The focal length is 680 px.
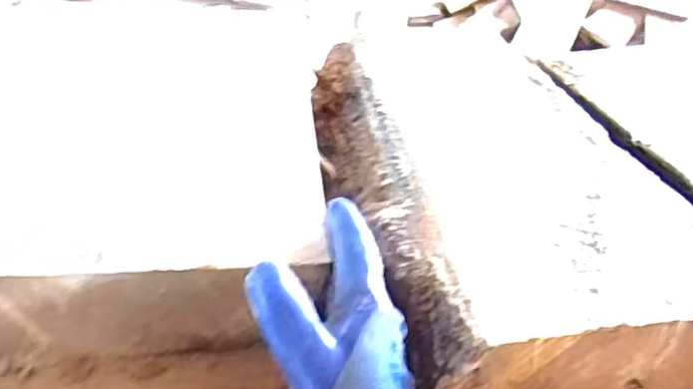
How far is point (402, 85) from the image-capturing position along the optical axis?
2.159ft

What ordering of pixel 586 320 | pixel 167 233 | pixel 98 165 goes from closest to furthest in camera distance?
pixel 586 320
pixel 167 233
pixel 98 165

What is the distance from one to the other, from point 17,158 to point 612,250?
42.9 centimetres

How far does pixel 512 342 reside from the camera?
1.265 feet

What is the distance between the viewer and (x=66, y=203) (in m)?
0.479

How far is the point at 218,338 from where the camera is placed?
464 millimetres

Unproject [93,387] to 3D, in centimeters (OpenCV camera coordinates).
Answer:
(-15.8, 12.1, 44.4)

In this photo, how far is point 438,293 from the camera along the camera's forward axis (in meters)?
0.423

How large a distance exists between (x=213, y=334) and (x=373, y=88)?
305mm

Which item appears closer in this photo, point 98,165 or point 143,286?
point 143,286

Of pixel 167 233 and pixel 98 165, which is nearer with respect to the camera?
pixel 167 233

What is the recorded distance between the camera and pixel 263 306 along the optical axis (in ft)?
1.249

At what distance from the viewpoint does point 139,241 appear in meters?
0.449

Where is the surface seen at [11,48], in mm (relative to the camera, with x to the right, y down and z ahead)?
(-1035, -453, 2218)

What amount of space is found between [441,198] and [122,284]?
0.228 metres

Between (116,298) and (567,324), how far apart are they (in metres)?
0.274

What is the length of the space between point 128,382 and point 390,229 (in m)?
0.195

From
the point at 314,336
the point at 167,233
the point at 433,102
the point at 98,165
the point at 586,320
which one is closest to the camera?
the point at 314,336

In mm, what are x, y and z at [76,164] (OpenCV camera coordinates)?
(-201, -22, 532)

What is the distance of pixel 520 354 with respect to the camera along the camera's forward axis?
393mm

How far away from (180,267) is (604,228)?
0.966 feet

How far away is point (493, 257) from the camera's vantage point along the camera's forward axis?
45.2 centimetres

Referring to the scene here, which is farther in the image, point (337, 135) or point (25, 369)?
point (337, 135)
